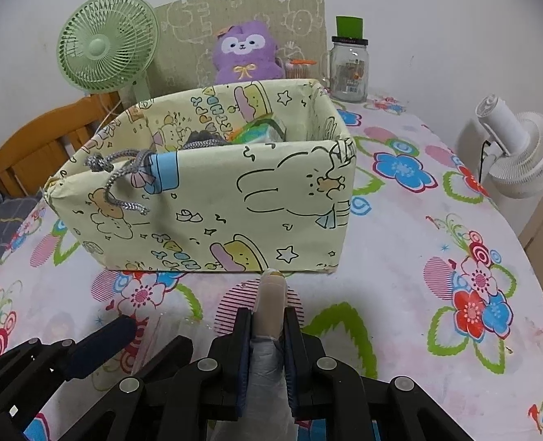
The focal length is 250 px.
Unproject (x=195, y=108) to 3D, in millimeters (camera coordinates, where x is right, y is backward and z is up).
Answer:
(-74, -228, 115)

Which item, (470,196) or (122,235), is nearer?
(122,235)

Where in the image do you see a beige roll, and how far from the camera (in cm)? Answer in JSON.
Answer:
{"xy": [272, 299], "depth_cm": 10.9}

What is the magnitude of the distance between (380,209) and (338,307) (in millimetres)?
109

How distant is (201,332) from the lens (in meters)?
0.145

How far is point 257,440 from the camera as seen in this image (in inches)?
2.90

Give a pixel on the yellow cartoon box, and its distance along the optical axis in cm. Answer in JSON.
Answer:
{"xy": [226, 201], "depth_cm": 12.5}

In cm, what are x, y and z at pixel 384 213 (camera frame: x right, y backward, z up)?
(10.2, -21.2, 0.9)

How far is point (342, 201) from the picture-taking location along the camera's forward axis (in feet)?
0.409

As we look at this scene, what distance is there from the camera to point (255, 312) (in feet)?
0.353

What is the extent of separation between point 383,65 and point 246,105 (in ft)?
1.647

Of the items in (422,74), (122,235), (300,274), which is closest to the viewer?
(122,235)

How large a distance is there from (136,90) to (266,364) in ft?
1.923

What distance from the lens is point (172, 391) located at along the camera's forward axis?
0.187 feet

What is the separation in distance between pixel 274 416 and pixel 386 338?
3.44 inches

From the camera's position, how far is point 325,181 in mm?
116

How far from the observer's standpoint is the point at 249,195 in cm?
12.2

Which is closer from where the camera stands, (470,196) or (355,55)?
(470,196)

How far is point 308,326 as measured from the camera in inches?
5.67
